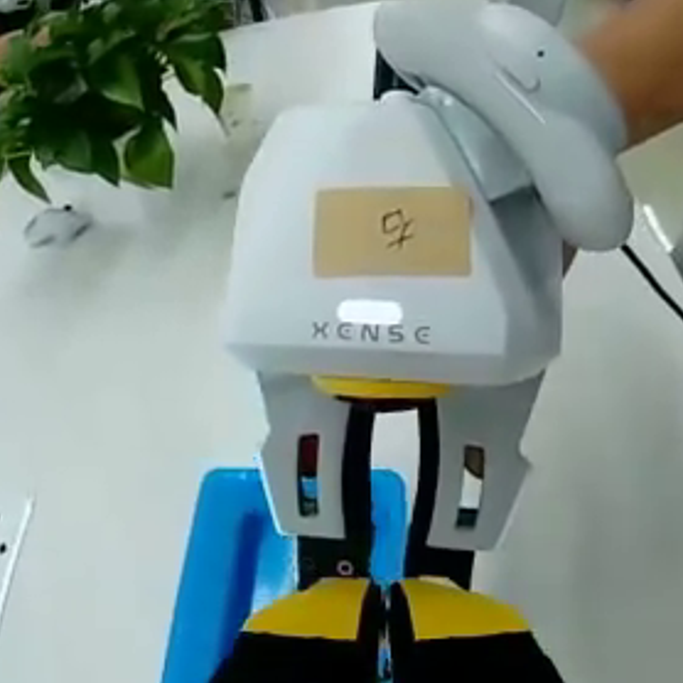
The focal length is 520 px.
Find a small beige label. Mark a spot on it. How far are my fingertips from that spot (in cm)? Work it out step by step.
Where the fingertips would meet: pixel (397, 590), depth ≈ 11.6 cm
Small beige label: pixel (374, 232), depth ≈ 8.2 cm
Ahead = object depth − fingertip depth = 8.2 − 11.6 = -3.4 cm
Right of the fingertips ≈ -0.5 cm
Down from the fingertips ≈ -7.7 cm
Total distance = √(ahead² + right² + down²) = √((-3.4)² + (-0.5)² + (-7.7)²) = 8.4 cm
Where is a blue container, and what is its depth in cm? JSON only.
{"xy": [241, 566], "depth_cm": 30.3}
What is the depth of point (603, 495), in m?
0.31
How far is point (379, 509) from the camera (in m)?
0.29
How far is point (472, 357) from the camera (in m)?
0.08
